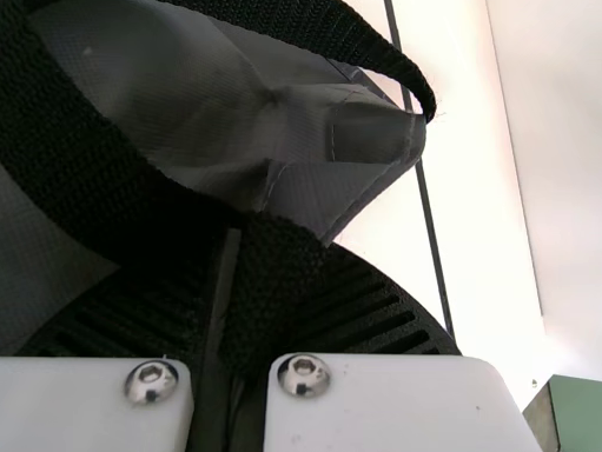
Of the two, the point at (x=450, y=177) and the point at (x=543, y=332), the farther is the point at (x=543, y=332).
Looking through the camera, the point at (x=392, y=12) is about 59 centimeters away.
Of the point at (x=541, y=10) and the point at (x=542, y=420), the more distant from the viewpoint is the point at (x=542, y=420).
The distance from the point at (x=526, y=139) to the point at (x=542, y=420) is 215 centimeters.
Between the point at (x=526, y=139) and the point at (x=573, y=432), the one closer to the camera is the point at (x=526, y=139).
